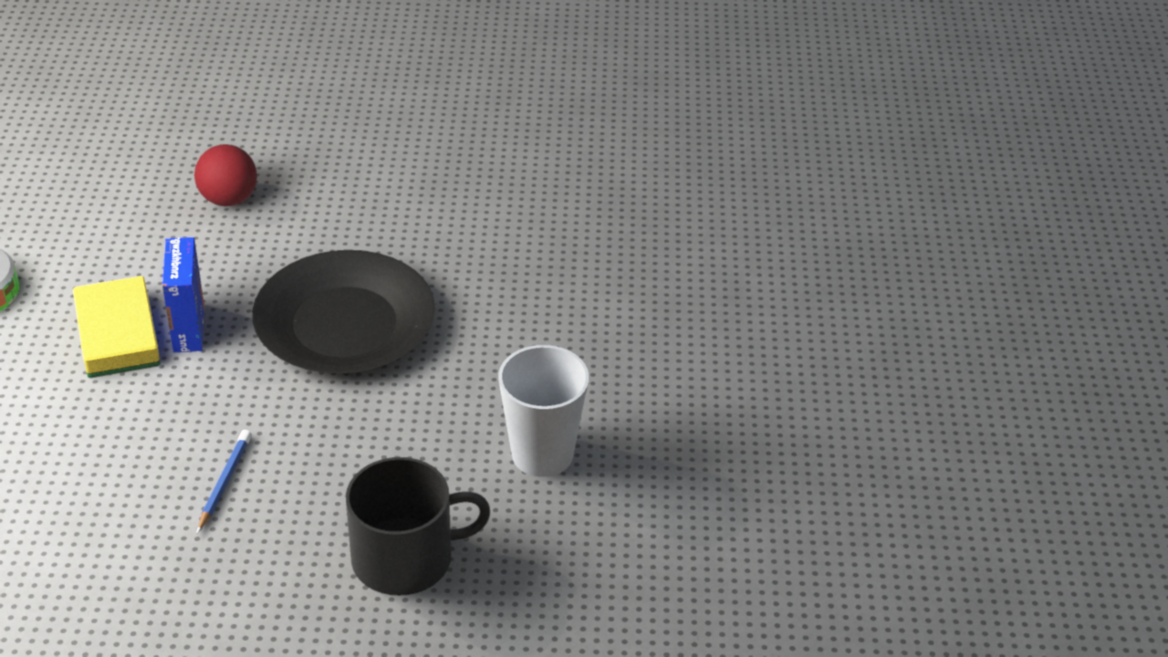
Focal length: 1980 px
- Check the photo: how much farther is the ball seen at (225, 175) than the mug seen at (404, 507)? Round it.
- 0.3m.
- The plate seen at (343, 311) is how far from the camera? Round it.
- 2.0m.
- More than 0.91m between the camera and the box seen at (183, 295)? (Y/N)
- Y.
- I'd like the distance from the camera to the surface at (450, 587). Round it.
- 1.8m.
